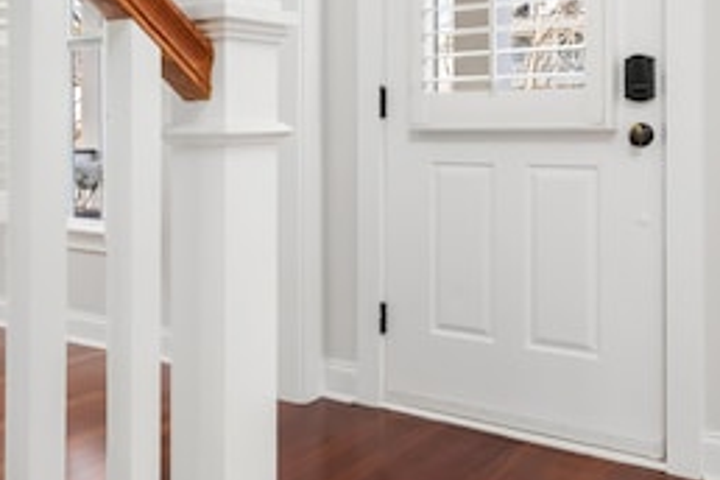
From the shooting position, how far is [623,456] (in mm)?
2482

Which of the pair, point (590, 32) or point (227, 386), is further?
point (590, 32)

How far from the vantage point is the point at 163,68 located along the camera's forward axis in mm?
1052

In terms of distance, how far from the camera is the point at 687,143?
90.1 inches

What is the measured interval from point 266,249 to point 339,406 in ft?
6.31

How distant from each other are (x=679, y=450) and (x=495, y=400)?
588 mm

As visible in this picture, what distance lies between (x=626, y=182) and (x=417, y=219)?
2.35ft

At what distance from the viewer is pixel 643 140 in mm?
2359

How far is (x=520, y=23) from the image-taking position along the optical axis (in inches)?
101

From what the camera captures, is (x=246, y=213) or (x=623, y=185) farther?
(x=623, y=185)

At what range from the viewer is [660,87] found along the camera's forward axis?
7.69ft

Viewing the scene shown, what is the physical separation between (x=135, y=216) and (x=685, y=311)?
176cm

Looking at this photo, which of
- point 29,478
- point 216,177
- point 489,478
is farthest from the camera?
point 489,478

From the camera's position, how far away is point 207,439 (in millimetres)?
1145

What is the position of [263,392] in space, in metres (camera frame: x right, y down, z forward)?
(-0.13, 0.20, 1.20)

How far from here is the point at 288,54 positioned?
296 cm

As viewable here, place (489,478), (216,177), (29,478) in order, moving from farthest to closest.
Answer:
(489,478) → (216,177) → (29,478)

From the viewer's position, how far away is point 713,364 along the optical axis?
2309 millimetres

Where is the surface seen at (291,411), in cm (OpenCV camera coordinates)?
(-23, 57, 299)

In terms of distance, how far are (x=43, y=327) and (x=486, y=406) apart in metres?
2.03

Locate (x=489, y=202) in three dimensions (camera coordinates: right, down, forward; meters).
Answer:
(0.41, -0.12, 2.70)

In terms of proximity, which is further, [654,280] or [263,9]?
[654,280]

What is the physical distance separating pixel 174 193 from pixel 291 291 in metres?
1.95
